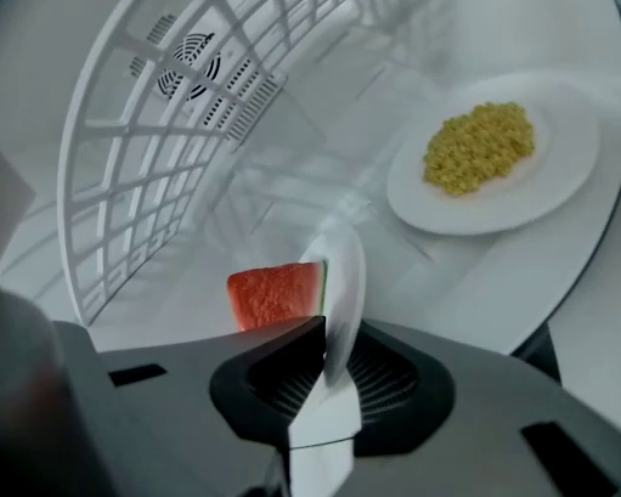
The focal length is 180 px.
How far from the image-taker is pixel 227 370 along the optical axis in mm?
57

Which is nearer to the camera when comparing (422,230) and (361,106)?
(422,230)

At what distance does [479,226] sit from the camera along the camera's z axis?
0.203 feet

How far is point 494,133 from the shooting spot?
2.47 inches

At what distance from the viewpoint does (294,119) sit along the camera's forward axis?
17.3cm

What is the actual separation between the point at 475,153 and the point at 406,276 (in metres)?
0.09

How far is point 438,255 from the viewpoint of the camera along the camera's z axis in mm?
87

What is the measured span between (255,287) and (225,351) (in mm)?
65

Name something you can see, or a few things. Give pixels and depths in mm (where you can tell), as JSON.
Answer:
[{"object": "vent grille", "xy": [213, 68]}, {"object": "red watermelon slice", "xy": [276, 294], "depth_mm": 129}]

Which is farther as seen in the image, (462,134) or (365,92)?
(365,92)

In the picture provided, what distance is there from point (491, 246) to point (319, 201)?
18.6 cm

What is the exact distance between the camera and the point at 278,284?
0.13 m

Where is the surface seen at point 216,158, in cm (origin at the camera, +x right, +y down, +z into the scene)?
(-11.2, -10.1, 19.1)

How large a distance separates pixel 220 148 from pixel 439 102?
0.27 meters

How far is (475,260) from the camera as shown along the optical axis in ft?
0.22

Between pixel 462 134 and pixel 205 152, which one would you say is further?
pixel 205 152

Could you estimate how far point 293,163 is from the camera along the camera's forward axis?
0.650ft

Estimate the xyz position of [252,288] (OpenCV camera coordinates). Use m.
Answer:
(-0.042, 0.029, 0.131)
